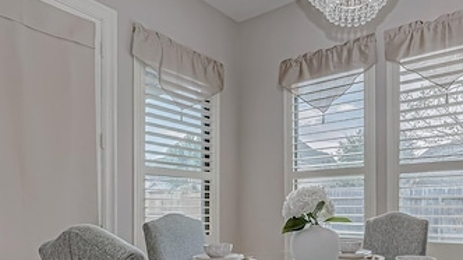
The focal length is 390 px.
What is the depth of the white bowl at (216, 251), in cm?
198.0
